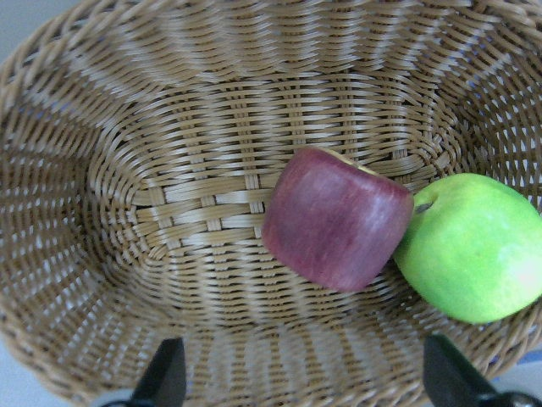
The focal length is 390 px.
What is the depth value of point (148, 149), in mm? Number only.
251

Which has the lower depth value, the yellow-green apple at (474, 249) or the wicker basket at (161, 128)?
yellow-green apple

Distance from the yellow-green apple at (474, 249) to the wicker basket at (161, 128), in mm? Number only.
194

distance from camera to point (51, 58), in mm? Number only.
186

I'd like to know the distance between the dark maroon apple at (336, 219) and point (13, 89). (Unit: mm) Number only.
166

